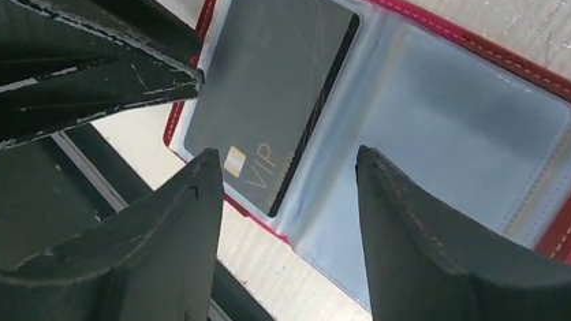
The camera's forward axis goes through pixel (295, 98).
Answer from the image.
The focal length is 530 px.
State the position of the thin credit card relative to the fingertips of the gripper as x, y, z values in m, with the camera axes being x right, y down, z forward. [-0.002, -0.040, 0.046]
